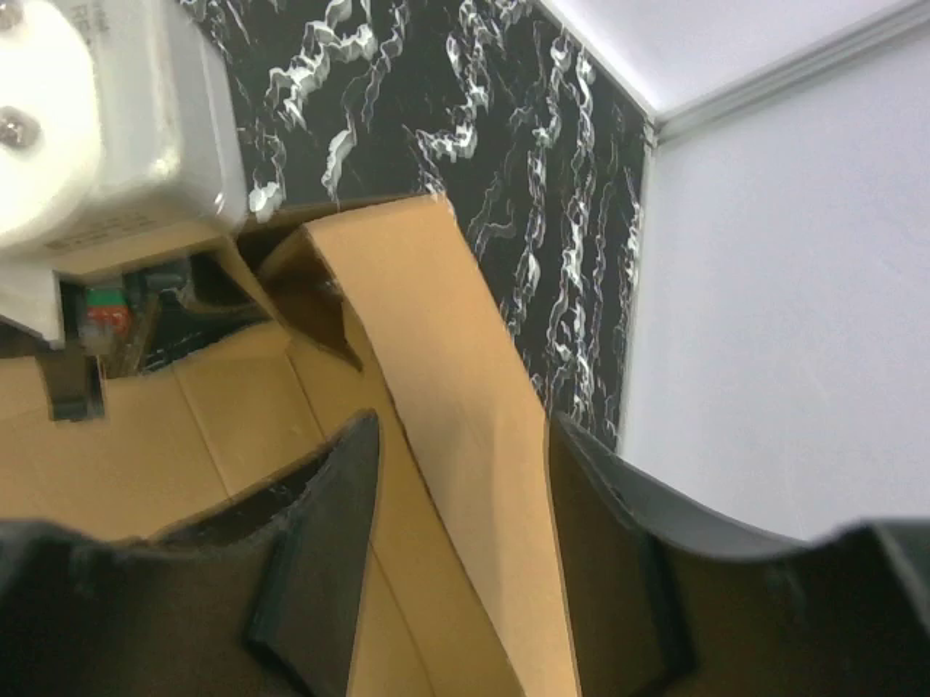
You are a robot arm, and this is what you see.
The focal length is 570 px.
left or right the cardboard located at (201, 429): left
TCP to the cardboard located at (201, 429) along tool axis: 7.9 centimeters
